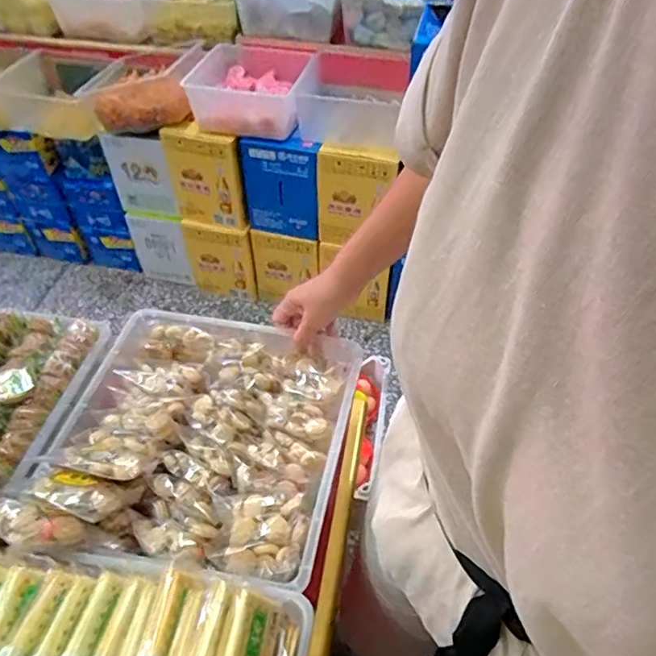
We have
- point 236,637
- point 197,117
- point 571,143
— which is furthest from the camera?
point 197,117

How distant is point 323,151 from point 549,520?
1.432 meters

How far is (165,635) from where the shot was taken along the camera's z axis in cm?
38.9

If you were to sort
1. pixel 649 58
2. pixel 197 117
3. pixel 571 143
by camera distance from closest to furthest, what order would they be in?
pixel 649 58 < pixel 571 143 < pixel 197 117

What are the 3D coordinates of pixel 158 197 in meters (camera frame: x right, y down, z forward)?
(-0.570, -0.436, 1.843)

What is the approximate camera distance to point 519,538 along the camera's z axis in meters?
0.231

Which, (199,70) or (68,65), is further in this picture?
(68,65)

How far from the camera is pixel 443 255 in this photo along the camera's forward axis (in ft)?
0.804

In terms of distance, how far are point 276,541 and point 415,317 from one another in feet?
1.076

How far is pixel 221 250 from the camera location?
1.833 meters

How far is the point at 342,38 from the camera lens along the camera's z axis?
63.50 inches

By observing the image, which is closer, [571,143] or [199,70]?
[571,143]

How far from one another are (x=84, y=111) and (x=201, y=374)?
1.440 m

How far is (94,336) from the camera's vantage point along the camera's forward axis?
0.656 m

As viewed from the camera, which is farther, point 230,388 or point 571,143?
point 230,388

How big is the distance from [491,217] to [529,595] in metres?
0.172

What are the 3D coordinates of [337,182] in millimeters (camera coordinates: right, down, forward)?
(27, -413, 1550)

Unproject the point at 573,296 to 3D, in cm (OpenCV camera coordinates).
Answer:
(8.7, -1.1, 18.8)

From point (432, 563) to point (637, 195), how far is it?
0.988 feet

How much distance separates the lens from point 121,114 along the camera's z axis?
1.629 metres

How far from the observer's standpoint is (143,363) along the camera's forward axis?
64.3 centimetres

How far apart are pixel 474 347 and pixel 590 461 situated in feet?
0.222

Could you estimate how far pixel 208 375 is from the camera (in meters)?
0.634
